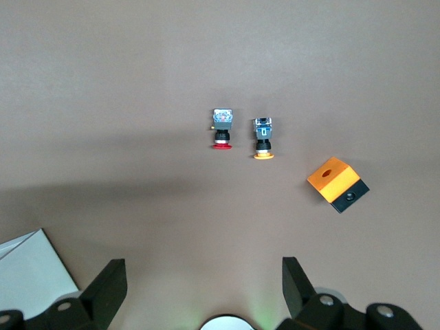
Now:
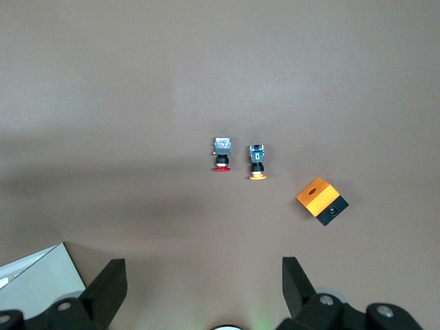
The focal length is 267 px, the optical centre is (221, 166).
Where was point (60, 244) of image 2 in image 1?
[39, 230]
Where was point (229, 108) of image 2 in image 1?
[230, 74]
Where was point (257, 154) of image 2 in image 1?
[264, 129]
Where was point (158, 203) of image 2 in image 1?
[148, 185]
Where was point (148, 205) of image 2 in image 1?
[137, 188]
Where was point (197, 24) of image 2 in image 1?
out of view
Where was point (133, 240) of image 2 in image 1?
[121, 227]
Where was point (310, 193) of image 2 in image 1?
[324, 175]
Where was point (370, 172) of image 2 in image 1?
[395, 151]
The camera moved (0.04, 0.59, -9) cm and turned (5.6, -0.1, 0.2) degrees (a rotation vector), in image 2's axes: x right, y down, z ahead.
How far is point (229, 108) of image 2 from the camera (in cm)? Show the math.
In image 1: (230, 74)
Lens distortion: small
Corrected for the turn = (230, 74) rotated by (-5.6, 0.1, -0.2) degrees = (230, 102)
Parallax in y = 102 − 108 = -6 px, too small to triangulate
Estimated depth ≈ 60.4 cm
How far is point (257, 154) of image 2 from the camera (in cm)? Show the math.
In image 1: (264, 129)
Lens distortion: small
Corrected for the turn = (264, 129) rotated by (-5.6, 0.1, -0.2) degrees = (264, 155)
Parallax in x = 264 − 257 = 7 px, too small to triangulate
Estimated depth ≈ 58.6 cm
